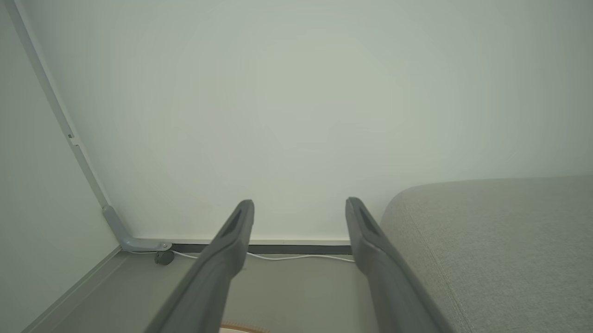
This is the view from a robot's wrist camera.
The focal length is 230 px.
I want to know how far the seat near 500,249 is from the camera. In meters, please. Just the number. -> 0.296
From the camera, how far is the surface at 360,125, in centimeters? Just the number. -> 61.4
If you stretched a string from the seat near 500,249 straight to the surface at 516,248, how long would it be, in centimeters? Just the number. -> 2.0
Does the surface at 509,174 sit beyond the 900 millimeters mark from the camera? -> No.
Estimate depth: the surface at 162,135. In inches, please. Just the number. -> 27.7
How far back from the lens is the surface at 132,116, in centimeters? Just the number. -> 68.6
